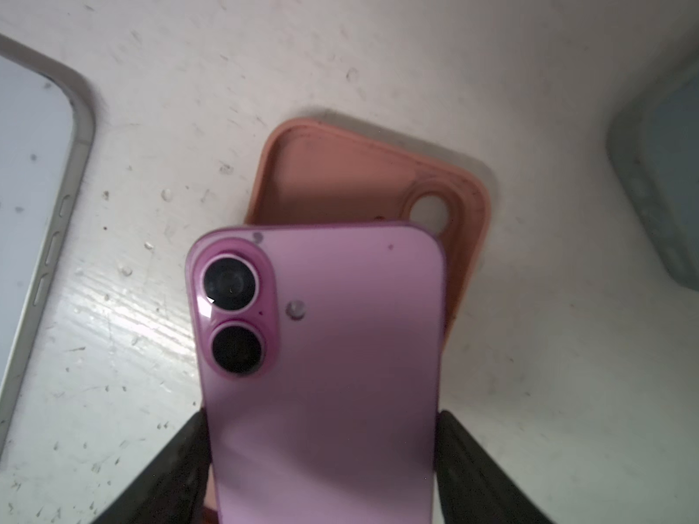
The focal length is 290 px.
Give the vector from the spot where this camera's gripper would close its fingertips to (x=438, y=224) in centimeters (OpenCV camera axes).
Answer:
(4.1, -6.2, 1.2)

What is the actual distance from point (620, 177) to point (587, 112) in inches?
0.95

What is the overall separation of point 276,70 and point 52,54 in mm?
69

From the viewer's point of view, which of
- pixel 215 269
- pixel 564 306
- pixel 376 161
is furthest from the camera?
pixel 564 306

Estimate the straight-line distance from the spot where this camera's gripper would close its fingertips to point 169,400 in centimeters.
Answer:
5.9

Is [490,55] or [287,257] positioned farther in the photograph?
[490,55]

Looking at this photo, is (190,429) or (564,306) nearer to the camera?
(190,429)

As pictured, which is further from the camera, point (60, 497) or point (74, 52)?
point (60, 497)

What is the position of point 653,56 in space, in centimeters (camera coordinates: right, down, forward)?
(10.0, -6.4, 10.6)

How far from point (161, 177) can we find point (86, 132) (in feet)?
0.086

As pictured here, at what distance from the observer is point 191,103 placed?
0.293 feet

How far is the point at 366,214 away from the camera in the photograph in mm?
102

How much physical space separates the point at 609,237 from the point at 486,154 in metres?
0.056

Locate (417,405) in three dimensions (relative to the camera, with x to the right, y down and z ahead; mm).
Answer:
(20, 40, 90)

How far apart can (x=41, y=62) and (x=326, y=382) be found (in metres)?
0.127

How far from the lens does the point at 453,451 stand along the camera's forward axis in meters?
0.085

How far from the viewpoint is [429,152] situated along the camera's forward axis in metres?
0.102

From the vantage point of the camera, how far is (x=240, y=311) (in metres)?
0.076

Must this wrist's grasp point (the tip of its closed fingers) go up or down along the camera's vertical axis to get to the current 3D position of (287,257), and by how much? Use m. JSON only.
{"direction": "up", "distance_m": 0.050}

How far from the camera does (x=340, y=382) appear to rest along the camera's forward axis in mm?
86

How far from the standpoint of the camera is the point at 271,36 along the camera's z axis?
0.089m

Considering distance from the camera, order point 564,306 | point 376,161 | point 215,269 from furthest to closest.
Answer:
1. point 564,306
2. point 376,161
3. point 215,269

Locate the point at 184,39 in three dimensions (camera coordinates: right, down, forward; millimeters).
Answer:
(-51, -65, 86)

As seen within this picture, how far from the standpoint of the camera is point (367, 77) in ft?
0.313

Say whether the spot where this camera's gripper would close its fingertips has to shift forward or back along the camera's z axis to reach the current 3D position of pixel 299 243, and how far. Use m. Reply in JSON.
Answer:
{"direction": "back", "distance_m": 0.018}

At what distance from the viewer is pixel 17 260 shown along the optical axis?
8.9 centimetres

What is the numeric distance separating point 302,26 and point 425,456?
5.14 inches
